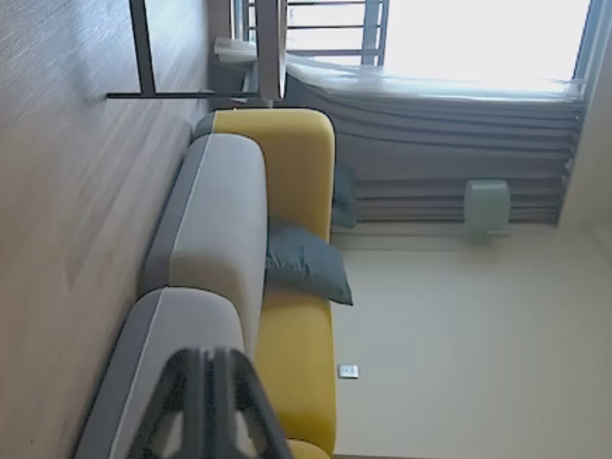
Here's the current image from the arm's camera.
Tell me the distance from the camera to point (228, 11).
roughly 3.63 m
Distance, point (239, 21) to point (436, 324)?
roughly 1.88 m
Need depth of point (390, 169) from the camera.
roughly 3.86 m
Find the distance between point (462, 399) and point (390, 169).
roughly 1.47 m
